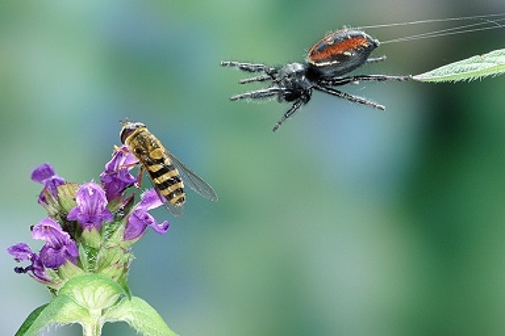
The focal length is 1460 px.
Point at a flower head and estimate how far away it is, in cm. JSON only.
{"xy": [87, 225], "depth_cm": 14.3}
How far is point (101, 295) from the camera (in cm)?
14.2
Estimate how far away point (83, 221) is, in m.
0.143
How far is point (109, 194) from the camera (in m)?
0.149
